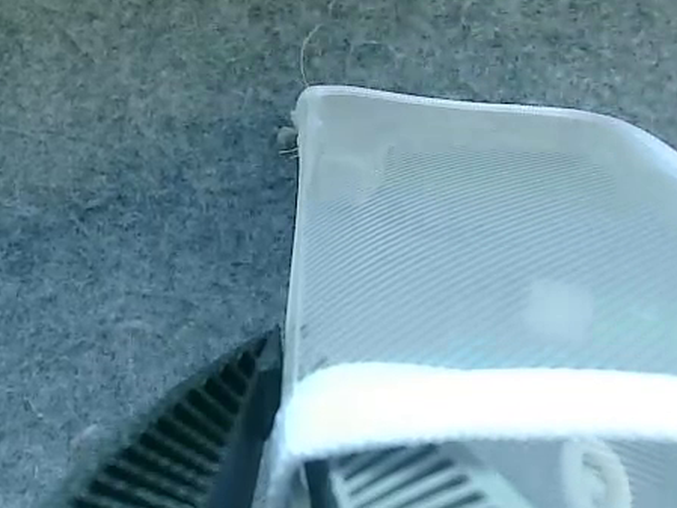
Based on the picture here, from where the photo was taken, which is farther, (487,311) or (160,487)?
(487,311)

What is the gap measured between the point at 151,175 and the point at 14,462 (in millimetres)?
121

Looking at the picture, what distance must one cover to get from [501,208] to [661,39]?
0.389 ft

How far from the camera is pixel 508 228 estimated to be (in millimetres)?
248

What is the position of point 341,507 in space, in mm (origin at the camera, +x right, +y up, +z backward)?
(0, -33, -90)

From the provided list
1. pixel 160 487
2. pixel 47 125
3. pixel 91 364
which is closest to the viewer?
pixel 160 487

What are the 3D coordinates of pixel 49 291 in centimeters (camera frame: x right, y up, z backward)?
(-11.4, -1.5, -26.4)

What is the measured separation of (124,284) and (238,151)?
7.1cm

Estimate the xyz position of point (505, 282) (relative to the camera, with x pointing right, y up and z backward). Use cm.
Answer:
(5.8, -1.0, -23.9)

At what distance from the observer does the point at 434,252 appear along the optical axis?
0.240 meters

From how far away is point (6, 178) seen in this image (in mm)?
274

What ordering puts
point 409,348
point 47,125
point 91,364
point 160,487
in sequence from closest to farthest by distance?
1. point 160,487
2. point 409,348
3. point 91,364
4. point 47,125

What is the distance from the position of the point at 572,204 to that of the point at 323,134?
0.098 metres

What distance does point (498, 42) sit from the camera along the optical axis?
0.296 metres

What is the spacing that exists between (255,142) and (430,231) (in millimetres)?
86

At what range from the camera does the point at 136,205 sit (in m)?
0.273

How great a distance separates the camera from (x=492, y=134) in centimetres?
26.8

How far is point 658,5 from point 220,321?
0.756 ft

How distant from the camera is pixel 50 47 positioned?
0.947ft

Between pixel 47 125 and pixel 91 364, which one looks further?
pixel 47 125

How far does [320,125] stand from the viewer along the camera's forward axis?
279mm

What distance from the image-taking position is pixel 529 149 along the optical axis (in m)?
0.265

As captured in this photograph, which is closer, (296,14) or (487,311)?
(487,311)
